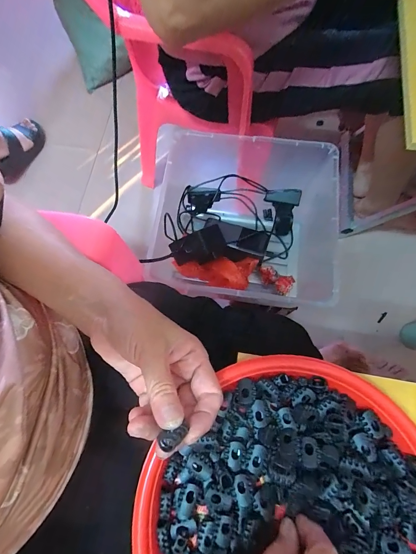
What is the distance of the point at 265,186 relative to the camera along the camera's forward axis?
25.29 inches

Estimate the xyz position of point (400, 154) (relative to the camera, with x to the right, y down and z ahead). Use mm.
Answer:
(449, -287, 706)

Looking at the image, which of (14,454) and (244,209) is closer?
(14,454)

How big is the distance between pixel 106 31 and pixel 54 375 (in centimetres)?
101.9

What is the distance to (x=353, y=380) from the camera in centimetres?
26.3

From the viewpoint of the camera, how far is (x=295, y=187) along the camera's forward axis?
62.1cm

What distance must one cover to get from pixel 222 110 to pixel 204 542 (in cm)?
60.3

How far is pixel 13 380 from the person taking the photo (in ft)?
0.808

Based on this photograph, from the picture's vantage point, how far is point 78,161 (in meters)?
1.031

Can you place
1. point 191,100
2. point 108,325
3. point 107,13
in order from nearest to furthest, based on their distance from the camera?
1. point 108,325
2. point 107,13
3. point 191,100

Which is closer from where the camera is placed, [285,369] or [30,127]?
[285,369]

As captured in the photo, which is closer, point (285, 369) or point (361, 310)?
point (285, 369)

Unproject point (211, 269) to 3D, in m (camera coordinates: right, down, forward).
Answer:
(0.006, -0.014, 0.555)

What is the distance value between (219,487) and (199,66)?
1.826ft

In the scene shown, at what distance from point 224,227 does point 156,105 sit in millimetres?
310

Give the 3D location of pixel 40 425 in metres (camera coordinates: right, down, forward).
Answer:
(-0.157, 0.139, 0.282)

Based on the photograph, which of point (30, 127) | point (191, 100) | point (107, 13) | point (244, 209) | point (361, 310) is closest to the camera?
point (107, 13)

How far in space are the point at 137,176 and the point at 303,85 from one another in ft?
1.900

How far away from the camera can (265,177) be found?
0.621 m

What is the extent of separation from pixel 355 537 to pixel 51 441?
0.270 m

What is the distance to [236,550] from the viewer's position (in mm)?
235

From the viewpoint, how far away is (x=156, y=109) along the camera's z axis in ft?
2.125

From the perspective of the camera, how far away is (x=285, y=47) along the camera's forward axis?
1.796 ft
